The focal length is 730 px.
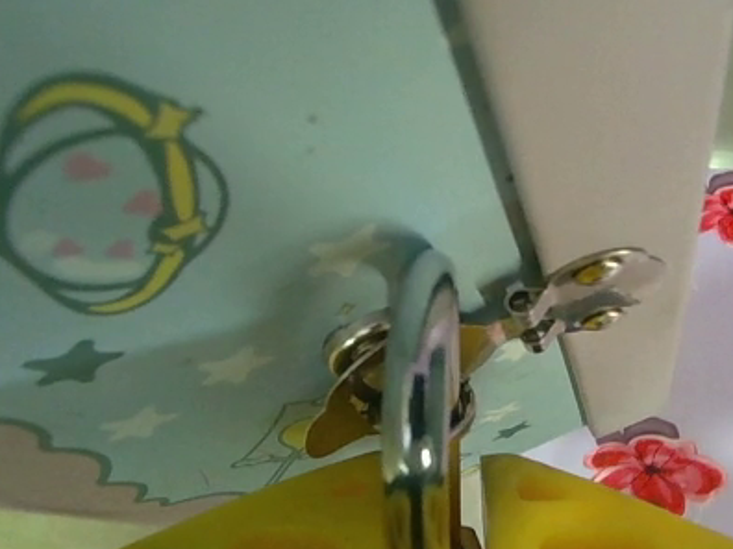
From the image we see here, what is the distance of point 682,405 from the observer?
2.181ft

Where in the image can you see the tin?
[117, 52]

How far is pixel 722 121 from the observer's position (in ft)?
0.966

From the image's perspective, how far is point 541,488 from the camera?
0.082m

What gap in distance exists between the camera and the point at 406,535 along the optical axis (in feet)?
0.196

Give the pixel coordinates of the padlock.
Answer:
(422, 366)

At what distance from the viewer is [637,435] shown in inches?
26.29

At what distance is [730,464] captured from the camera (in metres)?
0.633

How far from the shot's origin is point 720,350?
672mm

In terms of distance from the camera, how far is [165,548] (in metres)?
0.071
